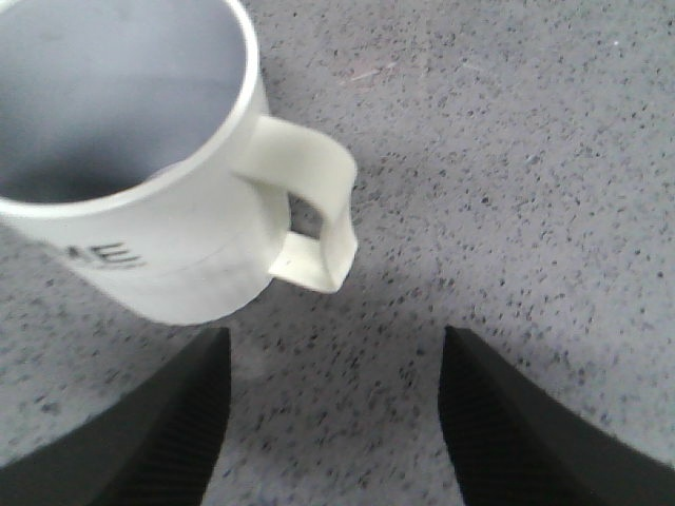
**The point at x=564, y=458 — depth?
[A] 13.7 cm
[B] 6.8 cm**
[B]

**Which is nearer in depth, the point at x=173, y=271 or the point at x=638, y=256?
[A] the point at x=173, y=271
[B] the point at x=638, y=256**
[A]

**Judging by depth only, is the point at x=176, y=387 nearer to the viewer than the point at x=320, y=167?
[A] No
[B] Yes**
[B]

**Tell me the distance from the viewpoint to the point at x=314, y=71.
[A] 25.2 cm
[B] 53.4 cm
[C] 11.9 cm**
[A]

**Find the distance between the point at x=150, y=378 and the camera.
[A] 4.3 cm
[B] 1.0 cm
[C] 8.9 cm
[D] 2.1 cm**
[C]

